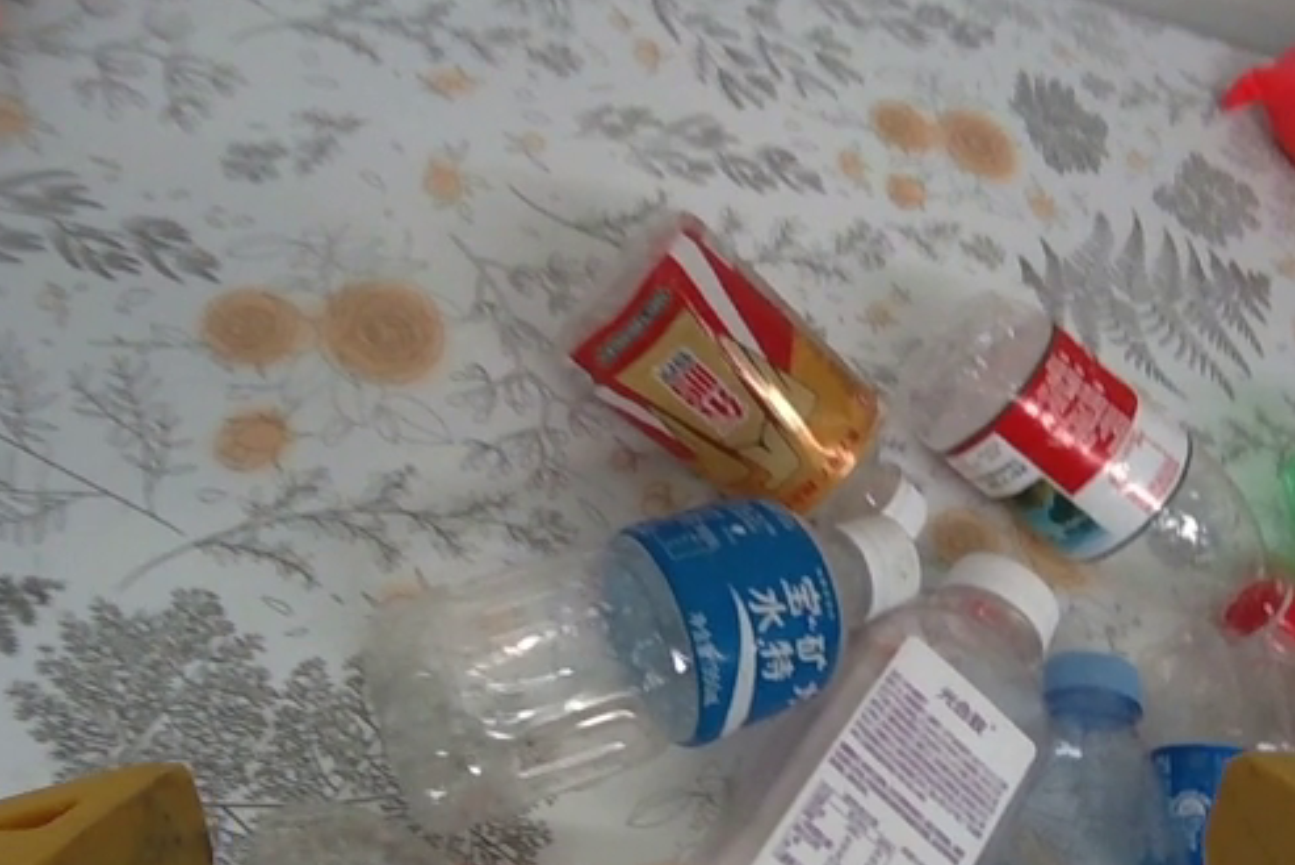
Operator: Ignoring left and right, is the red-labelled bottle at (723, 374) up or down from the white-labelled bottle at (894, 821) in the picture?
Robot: Up.
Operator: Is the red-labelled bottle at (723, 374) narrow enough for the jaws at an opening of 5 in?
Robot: Yes.
